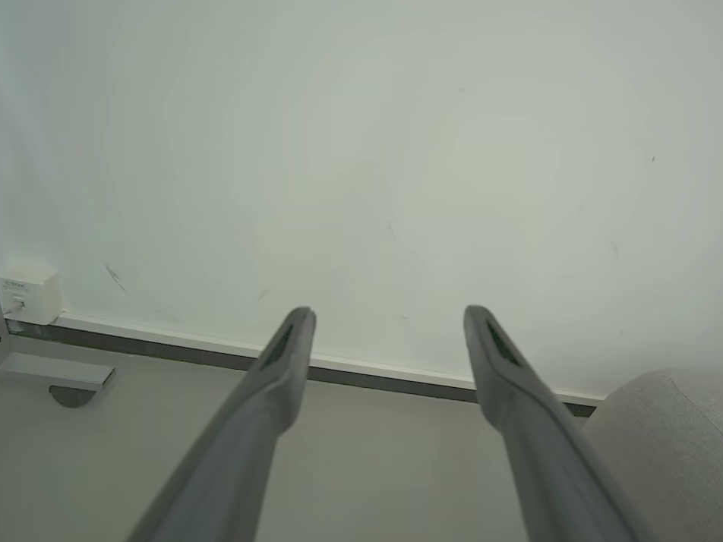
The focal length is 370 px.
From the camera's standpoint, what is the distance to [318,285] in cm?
70.1

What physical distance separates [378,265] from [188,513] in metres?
0.633

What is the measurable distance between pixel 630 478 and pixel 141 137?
2.920 ft

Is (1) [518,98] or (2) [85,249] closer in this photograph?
(1) [518,98]

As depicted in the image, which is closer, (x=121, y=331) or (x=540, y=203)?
(x=540, y=203)

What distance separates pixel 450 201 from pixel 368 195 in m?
0.140

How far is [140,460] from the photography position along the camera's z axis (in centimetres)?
57.5

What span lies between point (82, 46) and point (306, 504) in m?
0.749

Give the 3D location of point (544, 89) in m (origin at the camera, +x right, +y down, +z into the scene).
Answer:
(0.278, -0.277, 0.552)

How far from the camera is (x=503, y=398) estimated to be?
78mm

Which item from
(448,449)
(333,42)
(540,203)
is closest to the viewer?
(333,42)

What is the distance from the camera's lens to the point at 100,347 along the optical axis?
739mm

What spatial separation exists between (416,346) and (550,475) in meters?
0.726

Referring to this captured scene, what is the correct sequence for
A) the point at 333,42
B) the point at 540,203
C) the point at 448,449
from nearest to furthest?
the point at 333,42
the point at 540,203
the point at 448,449

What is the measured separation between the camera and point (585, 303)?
0.724 m

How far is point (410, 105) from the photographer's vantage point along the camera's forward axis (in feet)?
1.852

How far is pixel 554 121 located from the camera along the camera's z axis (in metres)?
0.572

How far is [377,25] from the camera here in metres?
0.518

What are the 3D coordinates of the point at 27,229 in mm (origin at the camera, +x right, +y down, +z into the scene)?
(-574, -71, 645)

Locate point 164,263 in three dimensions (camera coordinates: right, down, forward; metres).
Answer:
(-0.351, -0.014, 0.676)

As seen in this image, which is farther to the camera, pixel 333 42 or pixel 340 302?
pixel 340 302

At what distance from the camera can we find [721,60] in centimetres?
52.5

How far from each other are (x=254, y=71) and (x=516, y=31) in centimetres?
37.7
